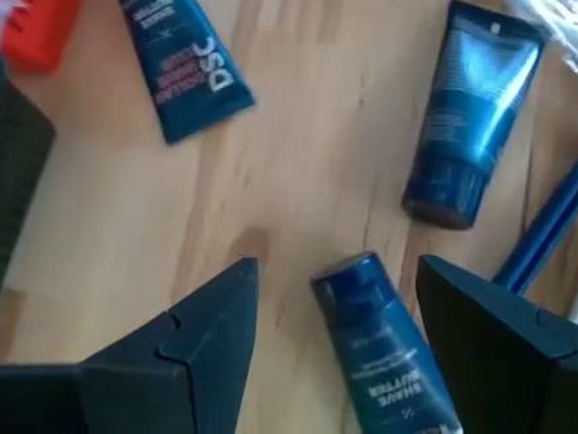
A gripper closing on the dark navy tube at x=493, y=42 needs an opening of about 3.3cm.
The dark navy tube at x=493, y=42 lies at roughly 18.1cm from the camera.
